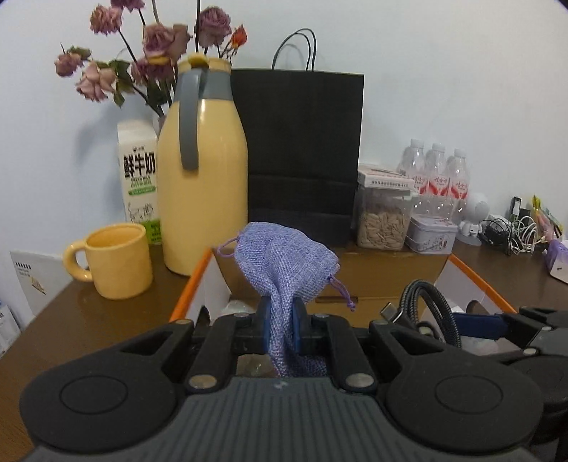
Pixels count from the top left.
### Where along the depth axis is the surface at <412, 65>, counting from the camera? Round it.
Looks like 49cm.

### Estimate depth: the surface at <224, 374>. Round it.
The surface at <224, 374> sits about 6cm away.

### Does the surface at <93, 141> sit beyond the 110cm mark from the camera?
no

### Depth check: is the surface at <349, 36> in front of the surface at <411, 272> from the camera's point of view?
no

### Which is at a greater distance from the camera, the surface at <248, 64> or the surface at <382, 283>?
It would be the surface at <248, 64>.

